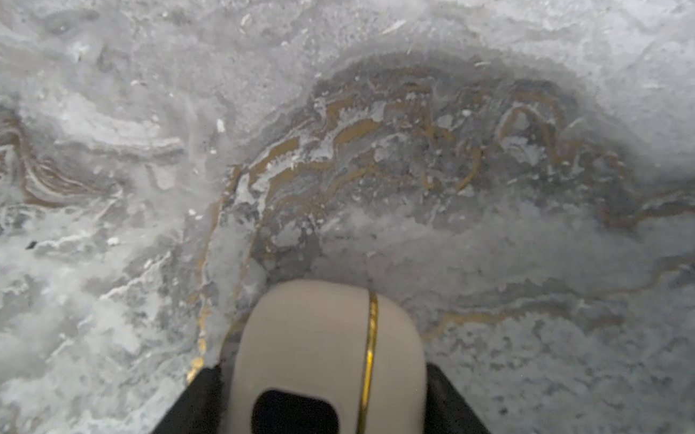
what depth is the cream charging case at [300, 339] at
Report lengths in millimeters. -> 86 mm
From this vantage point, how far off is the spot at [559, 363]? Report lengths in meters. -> 0.107 m
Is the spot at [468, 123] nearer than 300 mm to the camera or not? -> Yep
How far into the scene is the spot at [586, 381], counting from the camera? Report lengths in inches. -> 4.2 in
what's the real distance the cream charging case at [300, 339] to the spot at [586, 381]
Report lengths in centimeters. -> 7.9 cm
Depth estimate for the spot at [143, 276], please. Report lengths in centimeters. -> 10.0 cm
